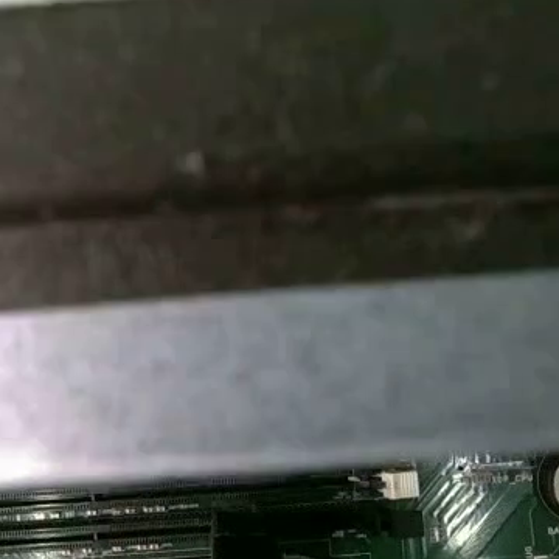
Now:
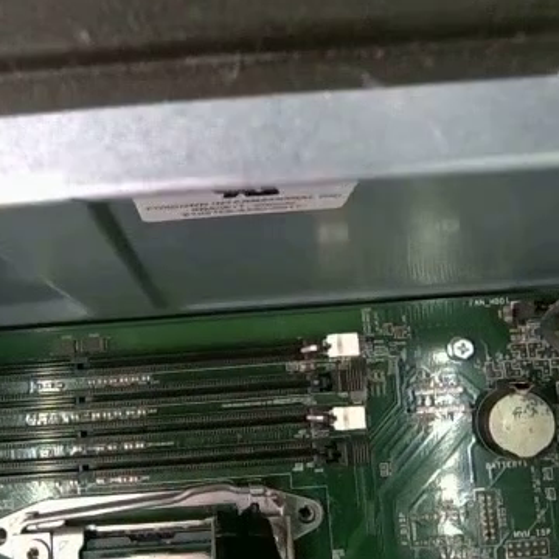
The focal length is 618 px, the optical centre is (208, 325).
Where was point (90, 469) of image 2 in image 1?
[106, 537]
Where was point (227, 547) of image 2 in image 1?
on the gripper
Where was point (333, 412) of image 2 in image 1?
[380, 477]
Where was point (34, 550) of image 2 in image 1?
out of view
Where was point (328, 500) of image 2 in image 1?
out of view
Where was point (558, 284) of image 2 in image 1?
out of view
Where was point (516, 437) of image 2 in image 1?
out of view
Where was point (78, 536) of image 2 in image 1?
out of view
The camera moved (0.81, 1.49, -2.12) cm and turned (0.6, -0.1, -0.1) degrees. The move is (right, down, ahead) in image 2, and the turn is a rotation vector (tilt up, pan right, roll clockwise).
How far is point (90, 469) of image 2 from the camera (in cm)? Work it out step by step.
Same point in image 1: (106, 537)
Lens distortion: small
Without the rotation = (106, 537) rotated by (-0.6, 0.1, 0.1) degrees = (106, 544)
Shift in y = 544 − 469 = 75 px
Pixels from centre = 544 − 325 = 219 px
Depth = (focal length × move down − pixels from centre × move ahead) / shift = (618 × 1.49 − 219 × (-2.12)) / 75 = (920.82 − (-464.28)) / 75 = 1385.1 / 75 = 18.5 cm
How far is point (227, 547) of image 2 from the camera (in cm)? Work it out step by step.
Same point in image 1: it moves with the camera, so can't triangulate
Estimated depth ≈ 13.3 cm
